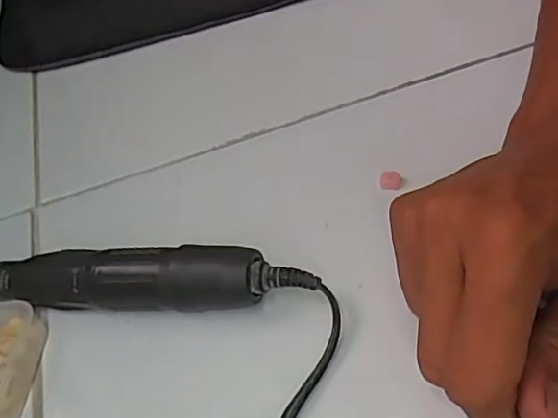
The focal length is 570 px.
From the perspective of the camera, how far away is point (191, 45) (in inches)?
17.73

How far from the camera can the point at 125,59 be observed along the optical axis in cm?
44.7

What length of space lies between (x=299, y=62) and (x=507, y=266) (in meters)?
0.324

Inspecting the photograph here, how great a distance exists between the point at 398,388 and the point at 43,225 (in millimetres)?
210

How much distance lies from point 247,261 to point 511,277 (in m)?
0.125

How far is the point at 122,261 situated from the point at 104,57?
22.3 cm

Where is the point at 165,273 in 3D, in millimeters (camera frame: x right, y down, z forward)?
(-47, 28, 266)

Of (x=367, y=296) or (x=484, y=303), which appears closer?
(x=484, y=303)

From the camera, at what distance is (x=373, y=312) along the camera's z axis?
10.23 inches

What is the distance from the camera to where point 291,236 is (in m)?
0.298

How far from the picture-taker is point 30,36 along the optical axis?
0.457 meters

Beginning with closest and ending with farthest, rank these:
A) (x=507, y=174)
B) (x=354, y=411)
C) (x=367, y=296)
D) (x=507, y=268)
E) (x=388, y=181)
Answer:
1. (x=507, y=268)
2. (x=507, y=174)
3. (x=354, y=411)
4. (x=367, y=296)
5. (x=388, y=181)

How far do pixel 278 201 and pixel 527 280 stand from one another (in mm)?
166

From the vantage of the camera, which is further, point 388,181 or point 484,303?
point 388,181

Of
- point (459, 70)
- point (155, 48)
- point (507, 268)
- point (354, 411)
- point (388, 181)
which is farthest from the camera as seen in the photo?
point (155, 48)

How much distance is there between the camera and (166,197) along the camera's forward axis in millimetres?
333

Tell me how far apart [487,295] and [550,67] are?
15.3 centimetres

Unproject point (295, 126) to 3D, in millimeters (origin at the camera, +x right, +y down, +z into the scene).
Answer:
(11, -52, 356)

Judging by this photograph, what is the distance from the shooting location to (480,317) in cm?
17.5

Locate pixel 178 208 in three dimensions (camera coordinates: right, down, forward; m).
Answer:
(-0.052, -0.001, 0.327)

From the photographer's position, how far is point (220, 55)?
0.456 metres

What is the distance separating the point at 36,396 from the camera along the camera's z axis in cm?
26.8
